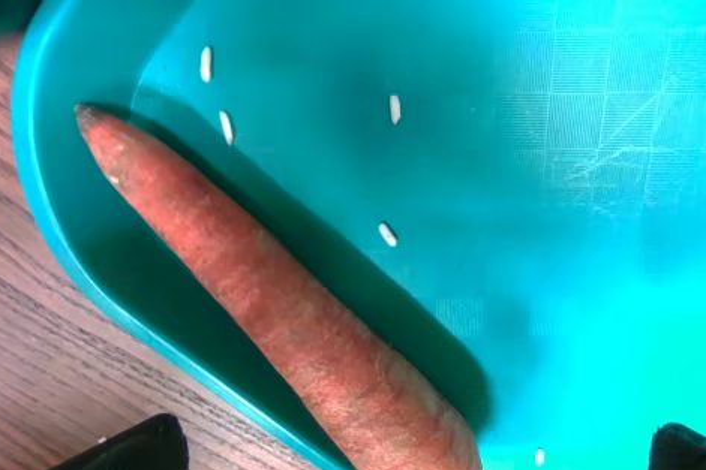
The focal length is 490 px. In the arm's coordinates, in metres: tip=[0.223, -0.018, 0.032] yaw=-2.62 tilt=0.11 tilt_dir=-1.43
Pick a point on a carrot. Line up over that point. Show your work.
Carrot: pixel (399, 431)
Where the gripper would land: (411, 366)
Error right in the image: about -0.003 m
Error up in the image: about -0.013 m
Image right, in the arm's axes = (cos(yaw), sin(yaw)) = (cos(-2.62), sin(-2.62)) = (-0.867, -0.498)
Image up, in the arm's axes = (-sin(yaw), cos(yaw)) = (0.498, -0.867)
Move = error right * image right + error up * image up = -0.003 * (-0.867, -0.498) + (-0.013) * (0.498, -0.867) = (-0.004, 0.013) m
New position = tip + move = (0.223, -0.018) + (-0.004, 0.013) = (0.219, -0.005) m
Distance to move = sqrt((-0.004)^2 + 0.013^2) = 0.014 m
Lined up before moving (within 0.02 m)? 0.014 < 0.02, so yes
